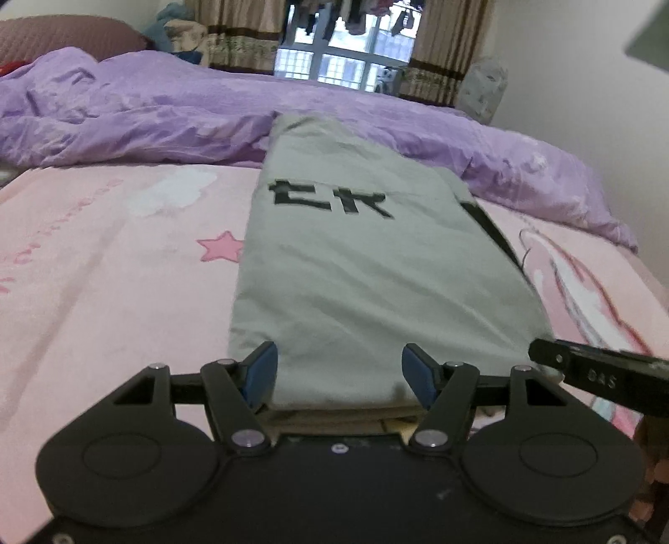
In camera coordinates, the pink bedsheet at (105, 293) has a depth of 20.3 cm.
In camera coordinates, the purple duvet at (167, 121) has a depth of 40.3 cm.
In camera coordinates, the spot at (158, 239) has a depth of 27.2 cm.
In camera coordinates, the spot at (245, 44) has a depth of 171.0 cm.
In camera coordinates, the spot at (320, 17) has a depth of 255.4 cm.
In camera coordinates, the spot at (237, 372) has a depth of 9.7 cm.
